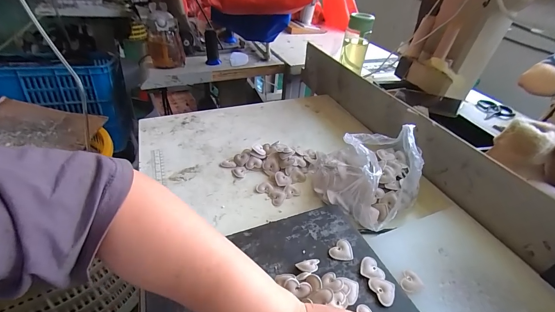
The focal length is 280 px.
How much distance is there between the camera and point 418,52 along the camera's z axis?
2.524 feet

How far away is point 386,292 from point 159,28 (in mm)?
995

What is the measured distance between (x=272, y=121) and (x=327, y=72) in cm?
24.4

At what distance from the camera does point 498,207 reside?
0.447 metres

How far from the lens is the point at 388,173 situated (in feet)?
1.584

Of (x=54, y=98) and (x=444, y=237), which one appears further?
(x=54, y=98)

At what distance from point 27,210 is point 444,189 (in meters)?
0.599

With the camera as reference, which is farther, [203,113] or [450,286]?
[203,113]

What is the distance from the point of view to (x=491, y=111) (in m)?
0.787

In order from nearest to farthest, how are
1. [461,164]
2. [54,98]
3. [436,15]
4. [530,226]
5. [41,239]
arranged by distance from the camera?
1. [41,239]
2. [530,226]
3. [461,164]
4. [436,15]
5. [54,98]

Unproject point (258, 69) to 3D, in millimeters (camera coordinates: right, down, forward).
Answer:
(-70, -323, 1022)

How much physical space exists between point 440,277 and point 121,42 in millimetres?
2637

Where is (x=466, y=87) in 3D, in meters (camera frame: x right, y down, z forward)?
(0.557, -0.203, 0.803)

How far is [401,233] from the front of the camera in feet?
1.390

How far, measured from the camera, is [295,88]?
1434 mm

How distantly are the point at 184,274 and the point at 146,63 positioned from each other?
1036mm

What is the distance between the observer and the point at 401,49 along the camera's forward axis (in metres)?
0.787

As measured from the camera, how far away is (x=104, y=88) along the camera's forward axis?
3.349 feet

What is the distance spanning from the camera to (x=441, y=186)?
1.763ft

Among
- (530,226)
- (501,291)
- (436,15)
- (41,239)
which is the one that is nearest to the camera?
(41,239)

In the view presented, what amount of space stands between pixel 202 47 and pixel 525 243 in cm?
122.5

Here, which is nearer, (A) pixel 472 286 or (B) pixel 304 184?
(A) pixel 472 286

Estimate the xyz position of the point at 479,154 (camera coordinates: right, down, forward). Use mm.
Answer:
(345, -2, 468)
